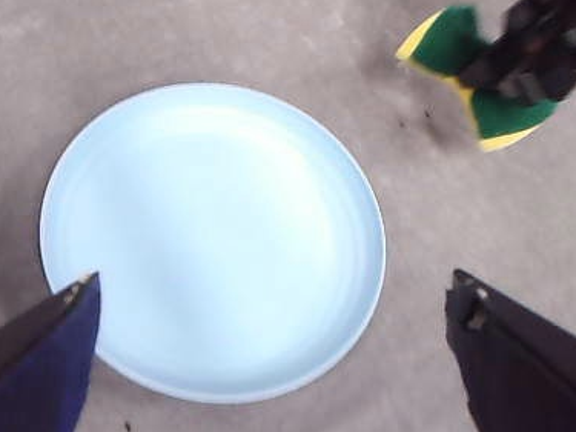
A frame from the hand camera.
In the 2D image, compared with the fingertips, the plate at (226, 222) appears higher.
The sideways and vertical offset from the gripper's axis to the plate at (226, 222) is 3.0 cm left and 11.7 cm down.
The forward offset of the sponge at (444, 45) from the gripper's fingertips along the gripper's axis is 35.7 cm.
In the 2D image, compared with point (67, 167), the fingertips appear lower.
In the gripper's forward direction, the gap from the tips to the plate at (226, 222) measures 27.3 cm.
